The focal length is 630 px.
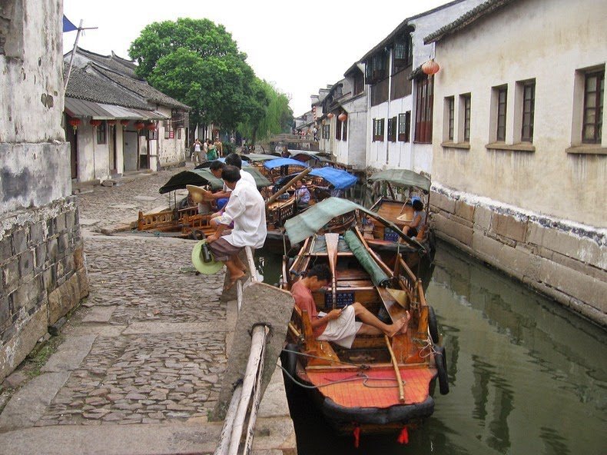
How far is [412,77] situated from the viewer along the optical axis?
66.7 ft

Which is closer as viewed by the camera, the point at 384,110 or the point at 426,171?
the point at 426,171

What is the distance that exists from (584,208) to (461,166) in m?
5.98

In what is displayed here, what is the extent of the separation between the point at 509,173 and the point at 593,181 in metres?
3.23

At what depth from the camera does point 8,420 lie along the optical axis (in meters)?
4.48

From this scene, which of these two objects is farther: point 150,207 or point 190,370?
point 150,207

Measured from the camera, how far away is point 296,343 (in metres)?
6.05

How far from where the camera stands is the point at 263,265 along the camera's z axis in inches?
538

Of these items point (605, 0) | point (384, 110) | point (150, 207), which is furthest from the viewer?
point (384, 110)

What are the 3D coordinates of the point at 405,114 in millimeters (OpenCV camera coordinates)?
(3639, -4024, 22641)

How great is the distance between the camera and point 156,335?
21.0ft

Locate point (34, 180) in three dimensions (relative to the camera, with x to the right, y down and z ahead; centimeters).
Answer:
(-248, -44, 586)

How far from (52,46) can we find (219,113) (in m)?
33.4

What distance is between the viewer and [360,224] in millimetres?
13312

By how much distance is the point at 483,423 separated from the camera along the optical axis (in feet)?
21.0

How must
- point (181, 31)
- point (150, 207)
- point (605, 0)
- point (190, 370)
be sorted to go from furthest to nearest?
point (181, 31) > point (150, 207) > point (605, 0) > point (190, 370)

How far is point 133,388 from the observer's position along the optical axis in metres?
5.12

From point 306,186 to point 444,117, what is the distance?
422 centimetres

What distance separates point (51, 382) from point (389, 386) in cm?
283

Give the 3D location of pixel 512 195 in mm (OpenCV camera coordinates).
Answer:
(4112, -626, 12438)

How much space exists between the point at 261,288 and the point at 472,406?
387 centimetres

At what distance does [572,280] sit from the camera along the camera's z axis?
9625 millimetres

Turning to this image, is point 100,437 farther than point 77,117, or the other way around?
point 77,117
